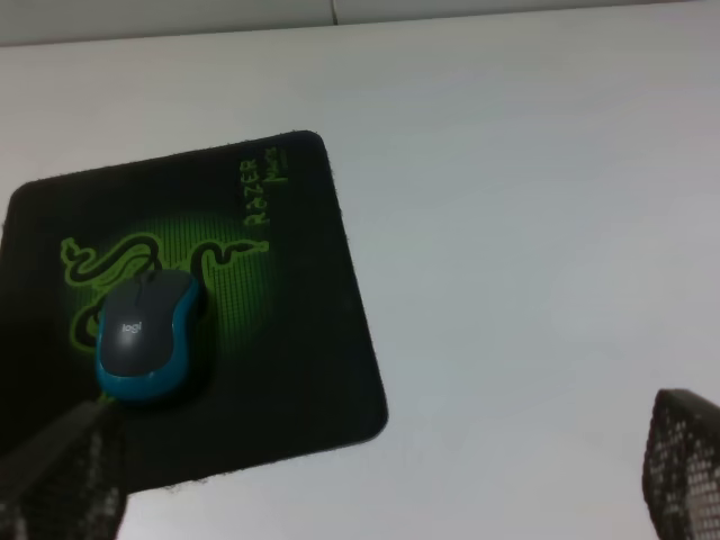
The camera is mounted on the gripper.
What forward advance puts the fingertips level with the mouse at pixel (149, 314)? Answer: About 26.5 centimetres.
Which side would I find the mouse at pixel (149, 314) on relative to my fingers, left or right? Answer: Left.
